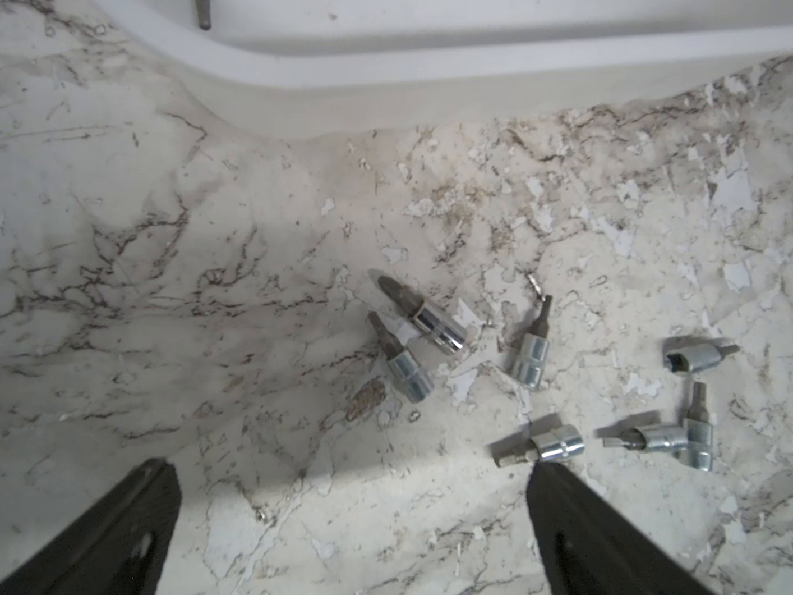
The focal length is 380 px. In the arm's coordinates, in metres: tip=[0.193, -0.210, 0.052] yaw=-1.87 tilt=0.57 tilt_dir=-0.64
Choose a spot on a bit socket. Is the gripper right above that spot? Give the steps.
Bit socket: pixel (671, 437)
Where the gripper would land: (326, 420)
Gap right in the picture ≈ 0.140 m
Gap up in the picture ≈ -0.013 m
Picture right, in the arm's axes = (cos(yaw), sin(yaw)) = (cos(-1.87), sin(-1.87)) = (-0.295, -0.956)
Picture up, in the arm's axes = (-sin(yaw), cos(yaw)) = (0.956, -0.295)
Move = gap right × picture right + gap up × picture up = 0.140 × (-0.295, -0.956) + (-0.013) × (0.956, -0.295) = (-0.054, -0.130) m
Goal = tip + move = (0.193, -0.210) + (-0.054, -0.130) = (0.139, -0.340) m
Distance to move = √((-0.054)² + (-0.130)²) = 0.141 m
Lined up (within 0.02 m)? 0.141 ≥ 0.02, so no
